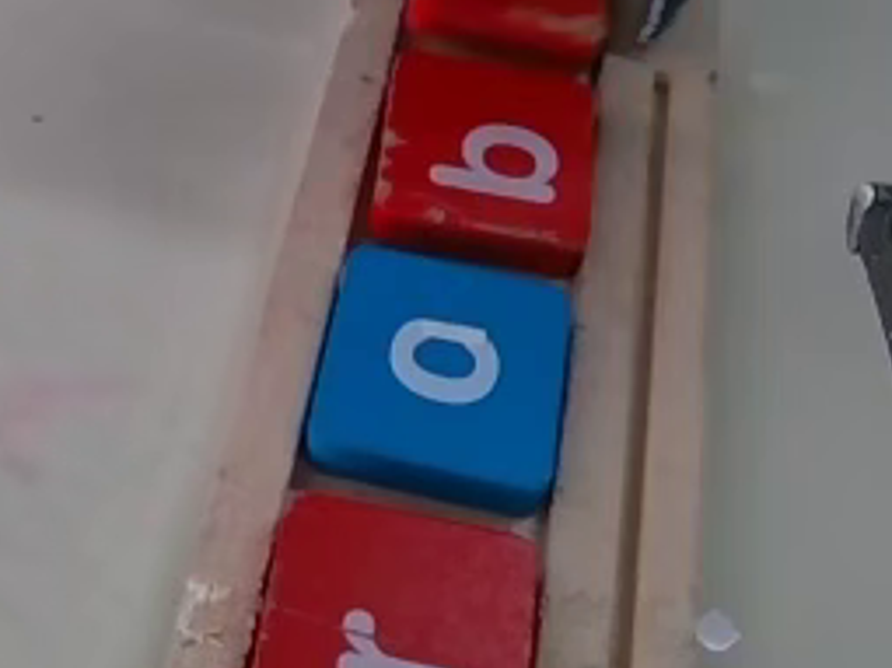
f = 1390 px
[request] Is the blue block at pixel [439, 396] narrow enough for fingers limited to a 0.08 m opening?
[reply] Yes
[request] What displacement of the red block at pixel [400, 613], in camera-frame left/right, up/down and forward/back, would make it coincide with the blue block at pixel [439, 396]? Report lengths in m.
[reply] 0.007 m right / 0.022 m up / 0.018 m forward
